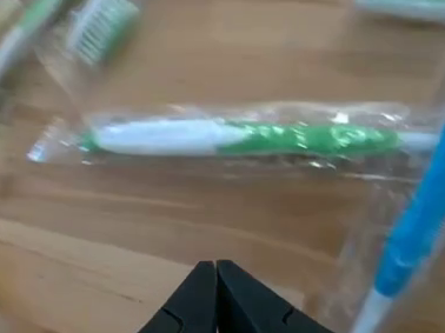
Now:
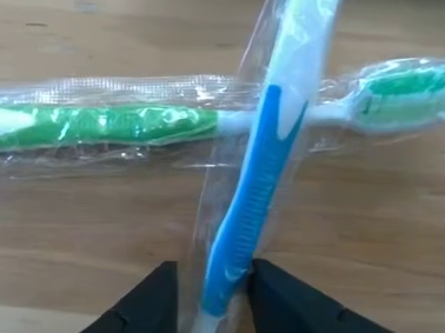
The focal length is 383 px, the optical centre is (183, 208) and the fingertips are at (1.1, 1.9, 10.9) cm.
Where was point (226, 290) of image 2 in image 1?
[401, 275]
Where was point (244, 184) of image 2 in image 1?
[429, 189]
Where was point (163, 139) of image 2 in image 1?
[351, 154]
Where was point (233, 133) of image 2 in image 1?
[413, 151]
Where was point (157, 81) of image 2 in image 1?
[347, 106]
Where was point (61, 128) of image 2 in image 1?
[273, 140]
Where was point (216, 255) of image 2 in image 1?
[397, 246]
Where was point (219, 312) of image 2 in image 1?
[391, 292]
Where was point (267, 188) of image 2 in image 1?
out of view
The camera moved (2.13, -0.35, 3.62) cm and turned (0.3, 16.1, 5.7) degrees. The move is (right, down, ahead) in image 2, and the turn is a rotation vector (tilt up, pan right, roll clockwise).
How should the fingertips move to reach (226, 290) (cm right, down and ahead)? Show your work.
Same point in image 1: (401, 275)
Lens distortion: small
With the camera's turn undone = (401, 275) rotated by (-0.3, -16.1, -5.7) degrees = (280, 255)
Shift in x = 280 - 226 = 54 px
Pixels from centre = 280 - 183 = 97 px
Depth = (focal length * move right - pixels from centre * move ahead) / shift = (383 * 2.13 - 97 * 3.62) / 54 = (815.79 - 351.14) / 54 = 464.65 / 54 = 8.6 cm
Right of the camera = (x - centre x) * depth / focal length = (226 - 183) * 8.6 / 383 = 1.0 cm
Down from the camera = (y - centre y) * depth / focal length = (290 - 208) * 8.6 / 383 = 1.8 cm
From the fingertips = (right, down, depth) - fingertips = (1.0, 1.8, 8.6) - (1.1, 1.9, 10.9) = (-0.1, -0.1, -2.3) cm
Between the fingers? yes
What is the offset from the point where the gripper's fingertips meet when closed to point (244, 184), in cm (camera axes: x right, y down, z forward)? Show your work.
Same point in image 1: (429, 189)
Lens distortion: small
With the camera's turn undone = (429, 189) rotated by (-0.3, -16.1, -5.7) degrees = (295, 177)
Shift in x = 295 - 244 = 51 px
Pixels from centre = 295 - 183 = 112 px
Depth = (focal length * move right - pixels from centre * move ahead) / shift = (383 * 2.13 - 112 * 3.62) / 51 = (815.79 - 405.44) / 51 = 410.35 / 51 = 8.0 cm
Right of the camera = (x - centre x) * depth / focal length = (244 - 183) * 8.0 / 383 = 1.3 cm
Down from the camera = (y - centre y) * depth / focal length = (184 - 208) * 8.0 / 383 = -0.5 cm
From the fingertips = (right, down, depth) - fingertips = (1.3, -0.5, 8.0) - (1.1, 1.9, 10.9) = (0.2, -2.4, -2.9) cm
Between the fingers? no
